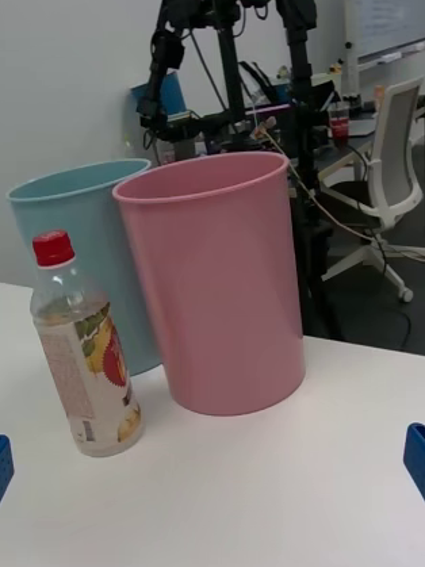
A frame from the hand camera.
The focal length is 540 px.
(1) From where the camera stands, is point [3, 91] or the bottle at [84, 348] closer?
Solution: bottle at [84, 348]
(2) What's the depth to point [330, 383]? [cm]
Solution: 53.7
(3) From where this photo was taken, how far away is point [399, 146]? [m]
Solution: 2.372
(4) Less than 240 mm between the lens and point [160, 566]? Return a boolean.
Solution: false
